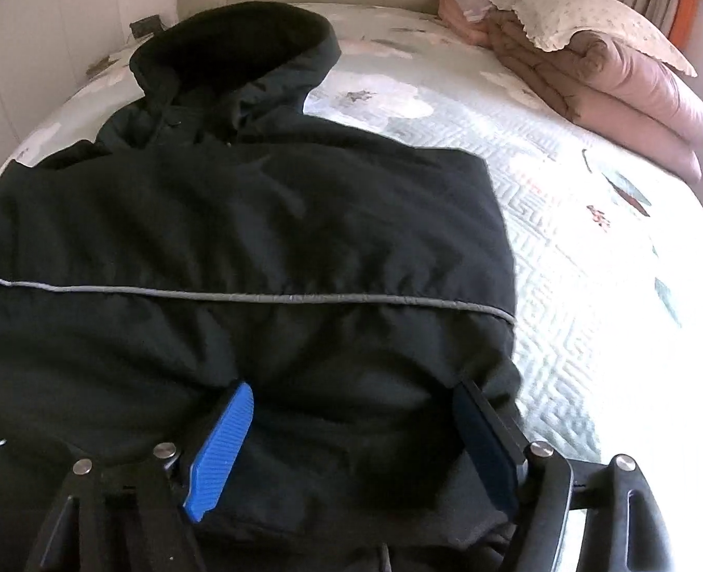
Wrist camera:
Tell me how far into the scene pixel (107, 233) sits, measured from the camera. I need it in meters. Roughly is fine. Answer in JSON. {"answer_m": 0.13}
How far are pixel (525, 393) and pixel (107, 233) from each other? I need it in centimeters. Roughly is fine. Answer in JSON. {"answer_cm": 25}
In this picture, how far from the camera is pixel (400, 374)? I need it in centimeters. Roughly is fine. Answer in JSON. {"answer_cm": 11}
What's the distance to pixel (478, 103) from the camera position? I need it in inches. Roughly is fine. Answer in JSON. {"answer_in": 16}
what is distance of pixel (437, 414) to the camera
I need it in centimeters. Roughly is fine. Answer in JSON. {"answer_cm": 11}
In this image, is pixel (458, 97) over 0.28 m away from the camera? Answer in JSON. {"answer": true}
